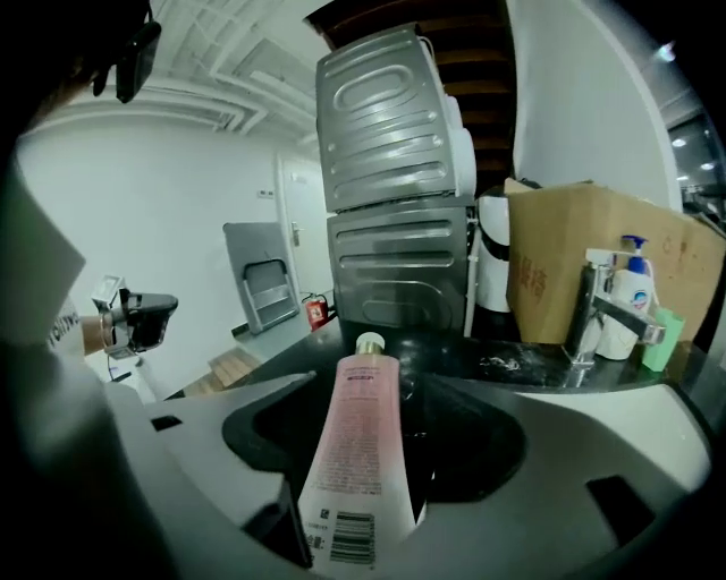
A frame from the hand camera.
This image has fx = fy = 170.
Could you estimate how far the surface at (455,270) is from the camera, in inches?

18.9 inches.

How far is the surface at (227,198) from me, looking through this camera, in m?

1.349 meters.

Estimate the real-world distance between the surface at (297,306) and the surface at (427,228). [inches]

74.2 inches.

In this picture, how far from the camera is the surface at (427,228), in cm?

48.2 centimeters.

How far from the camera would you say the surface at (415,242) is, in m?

0.511 meters.

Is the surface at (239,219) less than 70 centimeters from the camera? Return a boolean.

False

